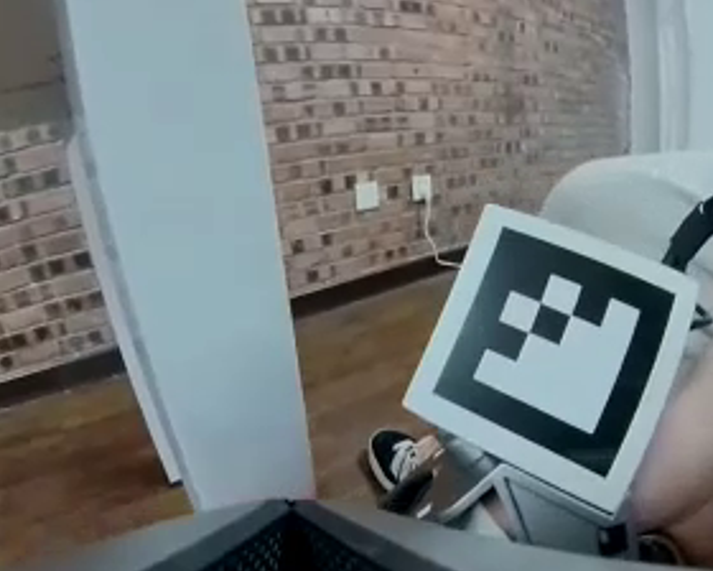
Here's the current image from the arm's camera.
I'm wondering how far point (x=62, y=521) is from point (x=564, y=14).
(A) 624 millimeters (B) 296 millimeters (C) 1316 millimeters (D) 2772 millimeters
D
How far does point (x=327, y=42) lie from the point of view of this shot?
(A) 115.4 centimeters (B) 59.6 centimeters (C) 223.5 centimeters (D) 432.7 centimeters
A
